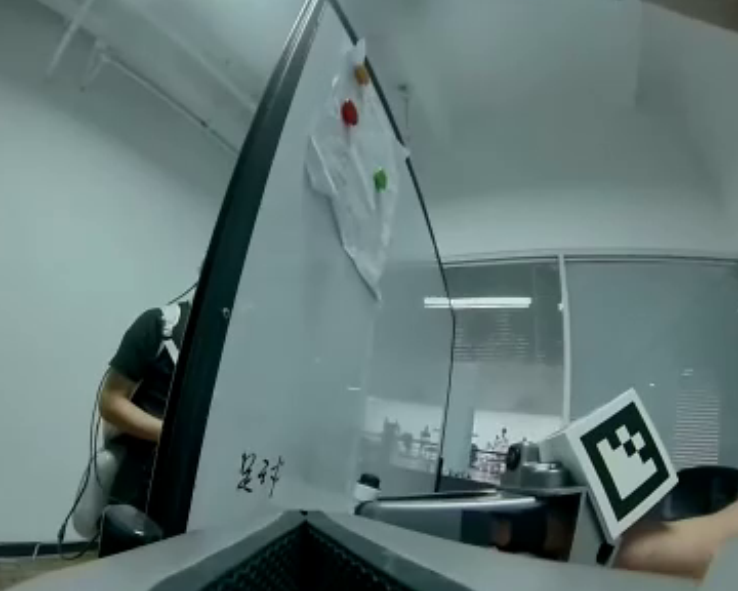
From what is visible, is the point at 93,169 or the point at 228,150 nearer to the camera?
the point at 93,169

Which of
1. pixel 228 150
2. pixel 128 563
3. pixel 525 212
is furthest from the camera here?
pixel 228 150

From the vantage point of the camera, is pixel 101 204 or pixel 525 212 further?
pixel 525 212

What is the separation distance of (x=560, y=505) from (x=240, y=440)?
19.0cm

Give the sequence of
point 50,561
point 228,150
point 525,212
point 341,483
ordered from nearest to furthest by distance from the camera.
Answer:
point 341,483
point 50,561
point 525,212
point 228,150

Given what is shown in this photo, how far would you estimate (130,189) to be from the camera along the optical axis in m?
1.721

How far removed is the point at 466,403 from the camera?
1.822 meters

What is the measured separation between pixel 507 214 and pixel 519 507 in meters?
2.365

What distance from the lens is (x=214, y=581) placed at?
0.143 feet

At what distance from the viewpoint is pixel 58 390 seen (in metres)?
1.134

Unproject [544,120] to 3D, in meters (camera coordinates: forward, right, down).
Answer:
(2.293, 1.389, -1.388)

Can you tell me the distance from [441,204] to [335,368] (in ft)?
7.862

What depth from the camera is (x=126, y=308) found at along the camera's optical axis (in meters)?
1.606

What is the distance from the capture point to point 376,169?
1.385ft

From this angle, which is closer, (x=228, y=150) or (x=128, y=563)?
(x=128, y=563)

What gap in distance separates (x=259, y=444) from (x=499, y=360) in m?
1.914

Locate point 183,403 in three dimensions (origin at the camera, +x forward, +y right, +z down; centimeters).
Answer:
(12.6, -9.0, 5.1)

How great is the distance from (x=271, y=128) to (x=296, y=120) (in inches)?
1.62

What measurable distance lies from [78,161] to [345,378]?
225.7 cm

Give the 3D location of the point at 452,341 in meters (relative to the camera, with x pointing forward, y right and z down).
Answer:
(1.248, 0.335, 0.177)

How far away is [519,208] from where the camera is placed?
2.198m

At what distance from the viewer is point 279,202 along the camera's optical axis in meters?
0.216

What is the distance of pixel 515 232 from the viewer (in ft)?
7.008
